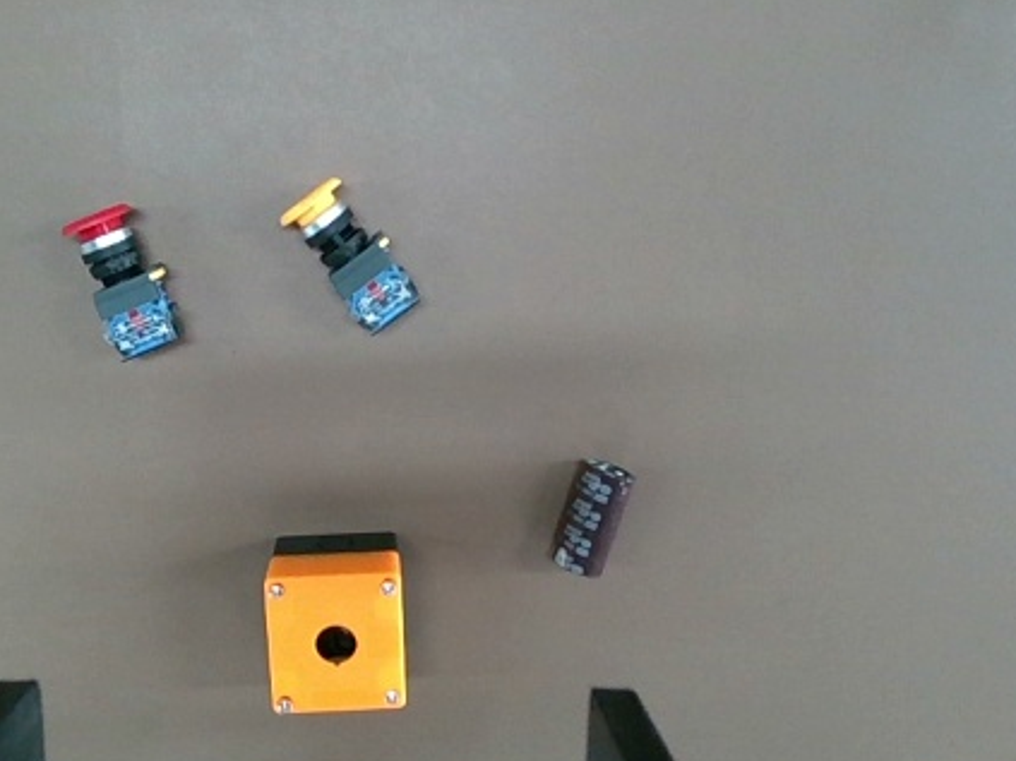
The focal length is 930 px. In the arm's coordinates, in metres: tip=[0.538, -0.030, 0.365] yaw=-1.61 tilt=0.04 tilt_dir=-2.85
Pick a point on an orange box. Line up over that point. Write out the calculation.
Orange box: at (335, 584)
Spot straight below the gripper: (351, 378)
Gap right in the picture ≈ -0.010 m
Gap up in the picture ≈ -0.100 m
Picture right, in the arm's axes = (cos(yaw), sin(yaw)) = (cos(-1.61), sin(-1.61)) = (-0.039, -0.999)
Picture up, in the arm's axes = (-sin(yaw), cos(yaw)) = (0.999, -0.039)
Move = gap right × picture right + gap up × picture up = -0.010 × (-0.039, -0.999) + (-0.100) × (0.999, -0.039) = (-0.100, 0.014) m
New position = tip + move = (0.538, -0.030) + (-0.100, 0.014) = (0.438, -0.016) m
Length of the move = √((-0.100)² + 0.014²) = 0.101 m
Lined up to begin with (within 0.02 m)? 0.101 ≥ 0.02, so no
